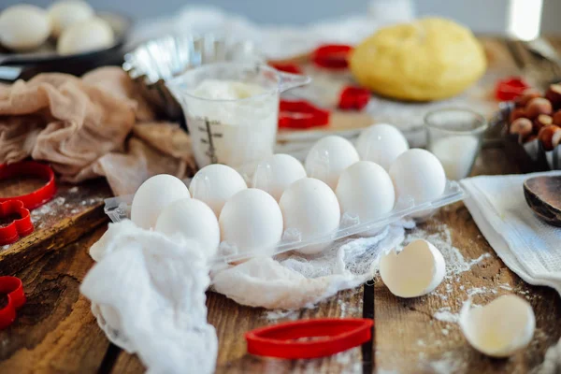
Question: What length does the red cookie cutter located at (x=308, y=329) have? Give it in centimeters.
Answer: My estimate is 7.9 centimetres.

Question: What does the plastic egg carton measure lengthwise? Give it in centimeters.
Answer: I make the plastic egg carton about 25.9 centimetres.

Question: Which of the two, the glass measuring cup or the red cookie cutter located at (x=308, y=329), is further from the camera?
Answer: The glass measuring cup is farther.

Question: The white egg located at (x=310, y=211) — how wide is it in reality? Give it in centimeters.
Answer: Around 4.0 centimetres across.

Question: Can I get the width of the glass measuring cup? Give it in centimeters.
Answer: I'd put it at 10.8 centimetres.

